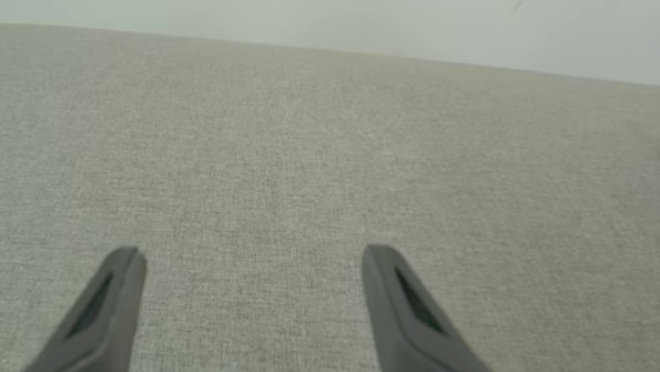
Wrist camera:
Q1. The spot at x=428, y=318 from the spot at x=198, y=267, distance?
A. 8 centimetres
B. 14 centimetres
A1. B.

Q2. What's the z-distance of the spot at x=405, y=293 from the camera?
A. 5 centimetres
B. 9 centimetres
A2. B.

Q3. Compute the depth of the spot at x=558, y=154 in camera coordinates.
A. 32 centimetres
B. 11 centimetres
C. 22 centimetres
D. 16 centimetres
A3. A.

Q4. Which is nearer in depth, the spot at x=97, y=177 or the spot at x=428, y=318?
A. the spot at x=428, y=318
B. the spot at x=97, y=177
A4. A.

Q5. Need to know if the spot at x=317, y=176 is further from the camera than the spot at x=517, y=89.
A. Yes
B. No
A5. B.

